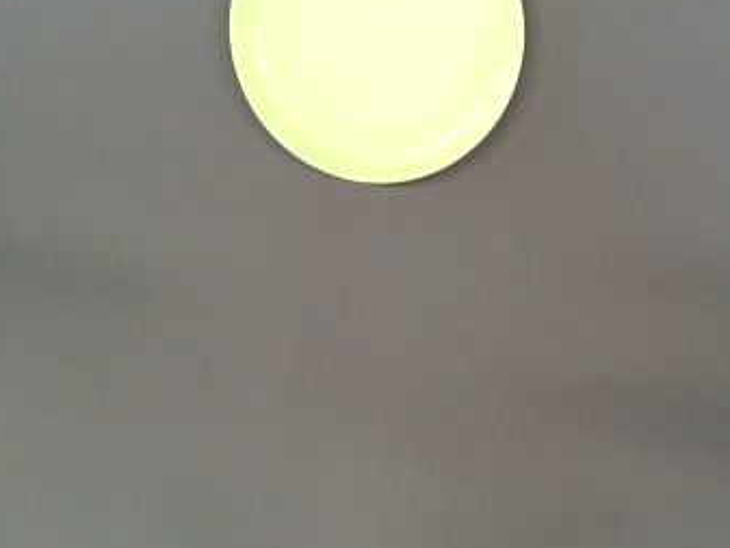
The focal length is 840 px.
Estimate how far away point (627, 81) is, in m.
0.55
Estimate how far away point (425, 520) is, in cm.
65.9
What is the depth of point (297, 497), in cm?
65.6
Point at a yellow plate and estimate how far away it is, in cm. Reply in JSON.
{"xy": [375, 22], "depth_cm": 53.7}
